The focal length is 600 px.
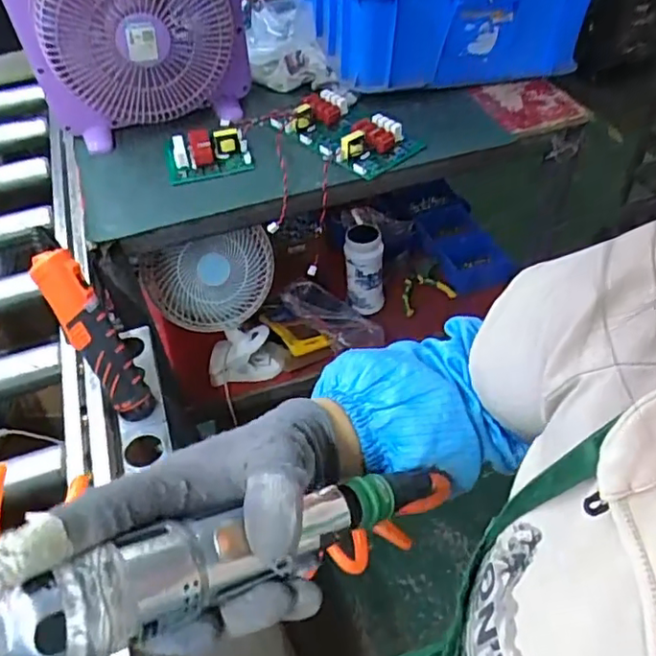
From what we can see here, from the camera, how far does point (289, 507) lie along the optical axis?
0.239 m

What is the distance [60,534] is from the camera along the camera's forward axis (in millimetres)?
216

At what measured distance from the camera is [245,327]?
3.574 ft

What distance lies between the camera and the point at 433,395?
0.362 m

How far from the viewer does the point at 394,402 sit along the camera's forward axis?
36.0 cm

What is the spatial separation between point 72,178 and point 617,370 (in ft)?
2.712

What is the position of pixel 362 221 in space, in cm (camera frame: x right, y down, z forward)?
(7.3, -22.9, 127.4)

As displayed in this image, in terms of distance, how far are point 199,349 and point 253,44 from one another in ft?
1.735

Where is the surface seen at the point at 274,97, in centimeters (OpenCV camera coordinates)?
(-8.7, -37.7, 97.4)

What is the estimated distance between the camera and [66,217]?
0.841 metres

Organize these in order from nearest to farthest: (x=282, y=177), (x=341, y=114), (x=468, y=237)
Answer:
(x=282, y=177) < (x=341, y=114) < (x=468, y=237)

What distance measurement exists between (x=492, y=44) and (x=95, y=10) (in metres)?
0.580

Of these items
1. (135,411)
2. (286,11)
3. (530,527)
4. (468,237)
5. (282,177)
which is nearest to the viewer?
(530,527)

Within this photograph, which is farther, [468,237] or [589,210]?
[589,210]

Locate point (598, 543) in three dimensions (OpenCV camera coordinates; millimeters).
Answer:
(104, 83, 230)

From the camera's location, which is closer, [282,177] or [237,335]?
[282,177]

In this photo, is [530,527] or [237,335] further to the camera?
[237,335]

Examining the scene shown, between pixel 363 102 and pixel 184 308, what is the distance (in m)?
0.430

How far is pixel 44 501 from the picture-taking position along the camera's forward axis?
1.989 feet

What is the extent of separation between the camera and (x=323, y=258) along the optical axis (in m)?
1.338

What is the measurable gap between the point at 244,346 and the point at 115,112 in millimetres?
436

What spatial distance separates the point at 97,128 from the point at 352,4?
0.407 m

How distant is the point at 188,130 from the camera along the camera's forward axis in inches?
32.85
